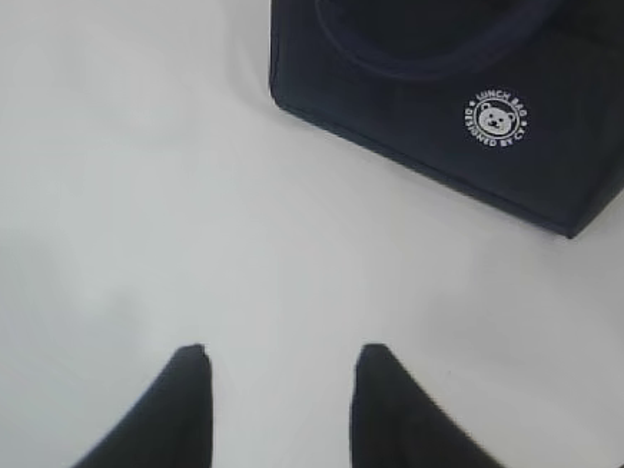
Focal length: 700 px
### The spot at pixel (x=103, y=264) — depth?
39.7 cm

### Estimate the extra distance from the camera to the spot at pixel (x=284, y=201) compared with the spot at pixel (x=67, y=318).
5.9 cm

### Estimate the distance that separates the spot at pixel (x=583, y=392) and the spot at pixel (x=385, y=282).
11.2 cm

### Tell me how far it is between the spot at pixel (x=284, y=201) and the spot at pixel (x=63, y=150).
14.9 cm

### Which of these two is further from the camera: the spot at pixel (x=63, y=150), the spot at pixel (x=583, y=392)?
the spot at pixel (x=63, y=150)

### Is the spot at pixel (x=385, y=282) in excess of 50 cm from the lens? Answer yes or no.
no

